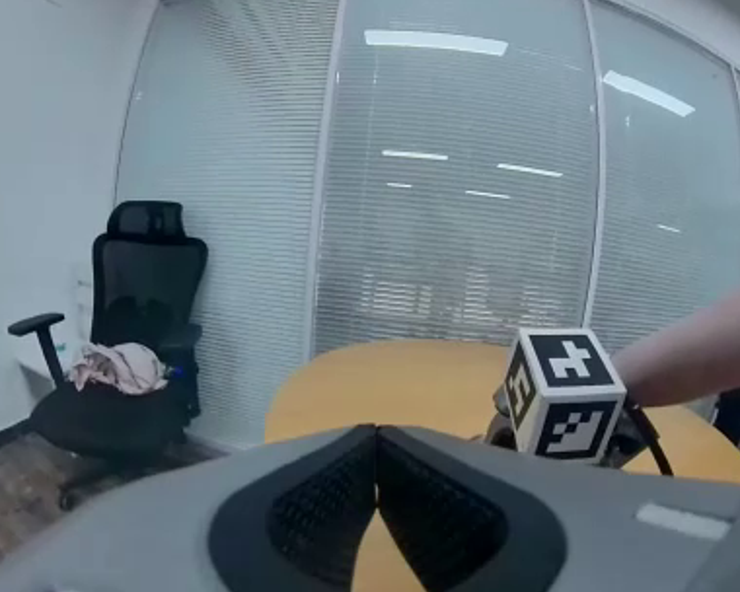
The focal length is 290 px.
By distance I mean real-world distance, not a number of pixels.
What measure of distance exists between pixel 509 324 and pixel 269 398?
3.506 feet

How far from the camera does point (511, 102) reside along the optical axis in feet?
3.136

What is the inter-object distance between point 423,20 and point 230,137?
961mm

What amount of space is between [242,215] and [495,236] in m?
1.015

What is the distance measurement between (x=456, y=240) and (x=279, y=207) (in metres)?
0.706

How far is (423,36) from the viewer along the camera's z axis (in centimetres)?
94.7

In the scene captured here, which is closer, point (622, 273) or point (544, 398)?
point (544, 398)

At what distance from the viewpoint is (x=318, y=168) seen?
3.506ft

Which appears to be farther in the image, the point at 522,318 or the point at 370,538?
the point at 522,318

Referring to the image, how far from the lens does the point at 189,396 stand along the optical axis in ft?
3.300

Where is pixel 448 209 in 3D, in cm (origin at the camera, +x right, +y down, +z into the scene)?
(29.5, -32.4, 104.9)

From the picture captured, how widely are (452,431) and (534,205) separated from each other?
930 mm

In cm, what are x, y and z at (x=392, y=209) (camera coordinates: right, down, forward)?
(8.4, -32.6, 107.2)

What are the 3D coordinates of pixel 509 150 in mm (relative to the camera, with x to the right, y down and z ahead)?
(534, -554, 989)

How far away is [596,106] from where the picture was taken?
90.3 cm

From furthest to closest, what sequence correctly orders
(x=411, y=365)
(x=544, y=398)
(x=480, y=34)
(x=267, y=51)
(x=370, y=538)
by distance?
(x=267, y=51)
(x=480, y=34)
(x=411, y=365)
(x=370, y=538)
(x=544, y=398)

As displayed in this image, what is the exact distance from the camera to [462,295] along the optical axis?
1.090m

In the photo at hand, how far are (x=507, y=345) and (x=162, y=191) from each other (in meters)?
1.657

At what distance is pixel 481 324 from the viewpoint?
109.8cm

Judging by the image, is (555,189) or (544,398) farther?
(555,189)

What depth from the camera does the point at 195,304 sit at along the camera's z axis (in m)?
1.227

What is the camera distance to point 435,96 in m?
0.987

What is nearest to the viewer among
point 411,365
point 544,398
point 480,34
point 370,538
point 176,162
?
point 544,398
